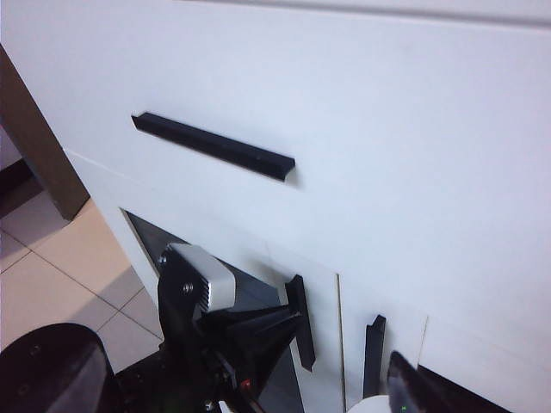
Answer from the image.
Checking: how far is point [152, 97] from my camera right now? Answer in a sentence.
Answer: The z-distance from the camera to point [152, 97] is 11.6 inches.
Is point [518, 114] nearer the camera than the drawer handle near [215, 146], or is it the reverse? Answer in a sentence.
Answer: Comparing point [518, 114] and the drawer handle near [215, 146], the smaller distance from the camera belongs to point [518, 114].
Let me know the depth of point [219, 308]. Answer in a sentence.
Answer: Seen from the camera, point [219, 308] lies at a depth of 10.2 inches.
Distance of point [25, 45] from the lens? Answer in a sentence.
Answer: Looking through the camera, point [25, 45] is about 14.1 inches away.
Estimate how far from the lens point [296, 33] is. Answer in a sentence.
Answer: From where the picture was taken, point [296, 33] is about 7.5 inches away.
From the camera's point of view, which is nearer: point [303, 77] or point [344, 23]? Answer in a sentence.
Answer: Checking point [303, 77] against point [344, 23], the one with less depth is point [344, 23].
